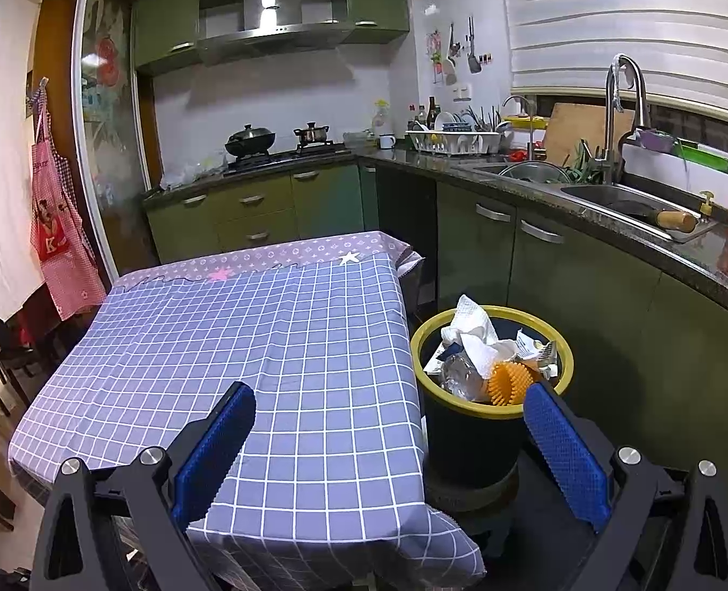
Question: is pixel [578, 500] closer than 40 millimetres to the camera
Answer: no

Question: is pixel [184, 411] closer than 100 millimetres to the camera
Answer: no

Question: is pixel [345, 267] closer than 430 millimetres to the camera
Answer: no

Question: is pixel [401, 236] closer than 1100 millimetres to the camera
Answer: no

